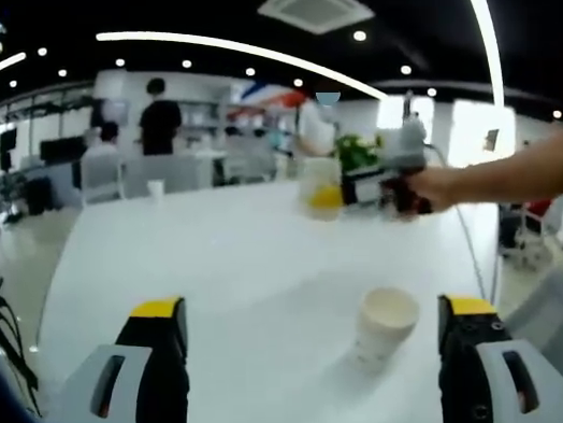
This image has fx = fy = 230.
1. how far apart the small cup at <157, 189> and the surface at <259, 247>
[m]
About 0.54 m
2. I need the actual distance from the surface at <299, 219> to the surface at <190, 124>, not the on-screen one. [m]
About 4.66 m
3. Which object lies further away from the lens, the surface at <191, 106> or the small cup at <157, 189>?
The surface at <191, 106>
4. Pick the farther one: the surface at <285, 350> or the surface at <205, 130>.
The surface at <205, 130>
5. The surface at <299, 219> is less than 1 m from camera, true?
Yes
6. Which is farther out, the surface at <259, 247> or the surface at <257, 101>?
The surface at <257, 101>
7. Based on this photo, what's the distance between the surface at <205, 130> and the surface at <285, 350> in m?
About 5.20 m
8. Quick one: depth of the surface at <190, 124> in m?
About 4.51 m
